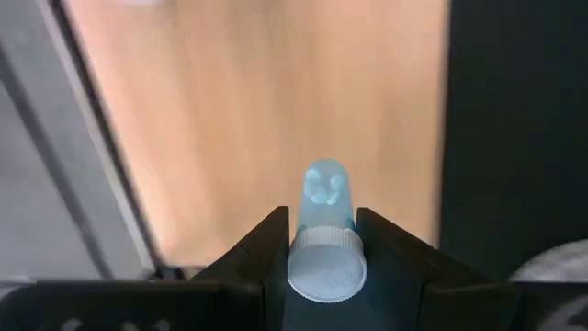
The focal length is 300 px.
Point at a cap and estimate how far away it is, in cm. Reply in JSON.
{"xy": [327, 266], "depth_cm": 8.7}
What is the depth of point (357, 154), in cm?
16.9
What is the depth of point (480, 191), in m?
0.172
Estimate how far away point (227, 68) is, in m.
0.159
